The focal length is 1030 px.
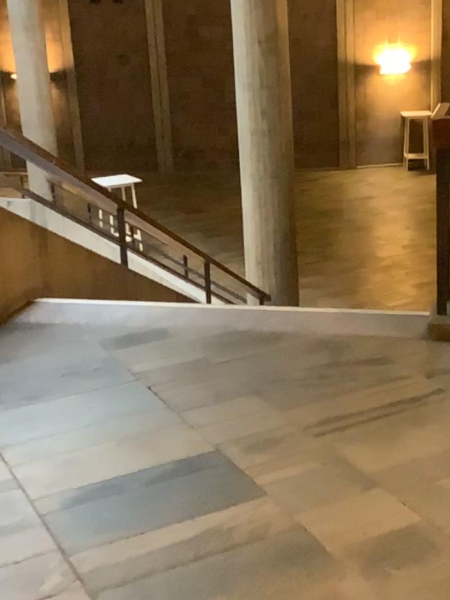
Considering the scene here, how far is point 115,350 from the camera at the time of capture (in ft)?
13.9

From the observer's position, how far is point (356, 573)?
2603 mm

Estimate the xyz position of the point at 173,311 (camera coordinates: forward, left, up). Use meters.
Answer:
(4.70, 0.23, -0.05)

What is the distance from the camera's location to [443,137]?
3.82 metres

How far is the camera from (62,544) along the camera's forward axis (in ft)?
9.30

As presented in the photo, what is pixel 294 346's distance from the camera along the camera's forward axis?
4.23 m

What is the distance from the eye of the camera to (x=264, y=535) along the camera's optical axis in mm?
2817

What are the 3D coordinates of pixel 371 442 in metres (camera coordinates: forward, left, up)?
(3.31, -0.47, -0.46)

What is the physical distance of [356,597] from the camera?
250cm

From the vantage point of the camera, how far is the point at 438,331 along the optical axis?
430cm

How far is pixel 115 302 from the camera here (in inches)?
192
